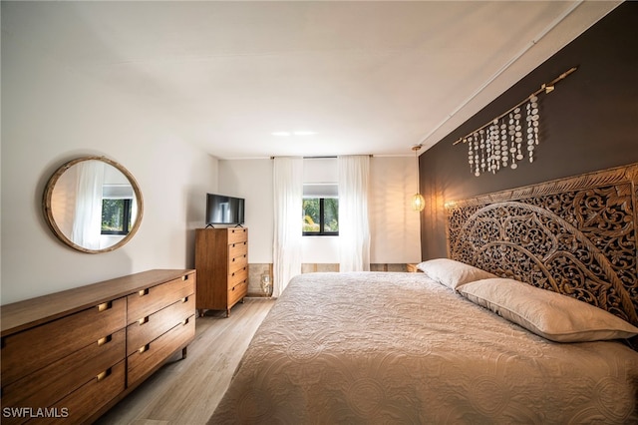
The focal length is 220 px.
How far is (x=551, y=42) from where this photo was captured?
1.51 meters

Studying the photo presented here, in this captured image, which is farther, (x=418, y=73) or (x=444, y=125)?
(x=444, y=125)

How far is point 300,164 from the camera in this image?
13.2 ft

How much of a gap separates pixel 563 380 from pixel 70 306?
2.55 meters

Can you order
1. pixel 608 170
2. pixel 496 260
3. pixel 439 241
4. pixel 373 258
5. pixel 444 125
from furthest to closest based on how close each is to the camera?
1. pixel 373 258
2. pixel 439 241
3. pixel 444 125
4. pixel 496 260
5. pixel 608 170

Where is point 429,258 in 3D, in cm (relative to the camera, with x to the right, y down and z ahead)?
(177, 74, 361)

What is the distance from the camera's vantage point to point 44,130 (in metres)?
1.60

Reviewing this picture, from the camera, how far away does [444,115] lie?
101 inches

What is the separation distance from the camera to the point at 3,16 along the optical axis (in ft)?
4.35

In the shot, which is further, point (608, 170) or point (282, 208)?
point (282, 208)

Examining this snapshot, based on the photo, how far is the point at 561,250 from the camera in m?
1.54

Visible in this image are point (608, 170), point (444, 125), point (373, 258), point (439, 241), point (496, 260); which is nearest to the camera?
point (608, 170)

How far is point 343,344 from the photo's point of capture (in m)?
1.15

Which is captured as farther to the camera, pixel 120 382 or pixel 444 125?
pixel 444 125

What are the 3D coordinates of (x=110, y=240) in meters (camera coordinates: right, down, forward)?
(-1.87, 0.25, 2.01)

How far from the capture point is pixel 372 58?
166 centimetres

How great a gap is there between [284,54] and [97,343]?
2.28 m

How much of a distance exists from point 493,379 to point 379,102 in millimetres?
2247

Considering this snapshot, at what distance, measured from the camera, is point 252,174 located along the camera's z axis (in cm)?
415

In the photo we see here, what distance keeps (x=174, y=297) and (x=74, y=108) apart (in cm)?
176

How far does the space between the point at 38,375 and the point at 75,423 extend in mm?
406

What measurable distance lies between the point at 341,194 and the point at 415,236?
1.50 meters

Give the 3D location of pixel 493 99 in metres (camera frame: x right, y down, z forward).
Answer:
(1.71, -1.10, 2.20)
